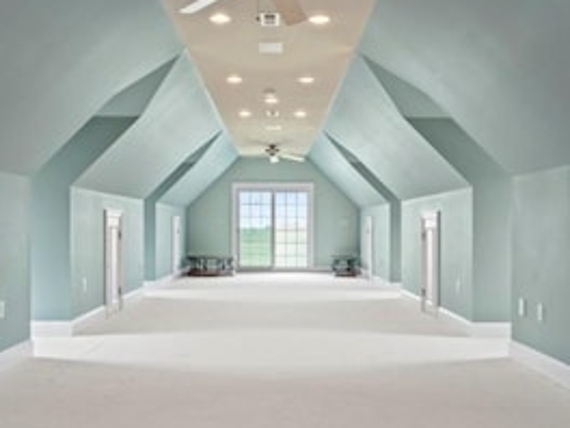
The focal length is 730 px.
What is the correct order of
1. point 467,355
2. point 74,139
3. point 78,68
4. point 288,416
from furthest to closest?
point 74,139
point 467,355
point 78,68
point 288,416

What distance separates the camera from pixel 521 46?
4.87 meters

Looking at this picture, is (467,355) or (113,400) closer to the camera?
(113,400)

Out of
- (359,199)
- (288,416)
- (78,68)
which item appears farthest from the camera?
(359,199)

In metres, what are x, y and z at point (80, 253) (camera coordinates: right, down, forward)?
(-2.66, 0.52, 9.51)

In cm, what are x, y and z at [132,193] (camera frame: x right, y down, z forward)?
(-256, -34, 1231)

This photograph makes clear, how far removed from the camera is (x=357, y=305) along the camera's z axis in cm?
1212

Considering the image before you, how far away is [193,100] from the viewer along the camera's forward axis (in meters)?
9.74

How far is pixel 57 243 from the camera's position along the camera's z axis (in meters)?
9.02

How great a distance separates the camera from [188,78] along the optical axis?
8527 millimetres

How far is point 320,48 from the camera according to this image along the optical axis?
7.29 metres

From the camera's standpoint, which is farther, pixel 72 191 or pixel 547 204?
pixel 72 191

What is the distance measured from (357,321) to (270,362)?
337 cm

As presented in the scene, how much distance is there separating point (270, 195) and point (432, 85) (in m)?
13.9

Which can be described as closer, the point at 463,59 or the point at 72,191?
the point at 463,59

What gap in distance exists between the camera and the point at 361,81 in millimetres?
8527

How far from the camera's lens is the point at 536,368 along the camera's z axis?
6.63 m

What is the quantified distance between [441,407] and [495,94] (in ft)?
8.13

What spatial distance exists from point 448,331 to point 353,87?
328cm

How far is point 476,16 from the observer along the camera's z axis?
16.1ft

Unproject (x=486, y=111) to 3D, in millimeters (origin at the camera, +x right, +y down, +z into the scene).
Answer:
(1729, -876, 6329)

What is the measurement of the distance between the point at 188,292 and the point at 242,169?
6560 millimetres

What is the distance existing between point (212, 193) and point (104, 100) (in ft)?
44.1
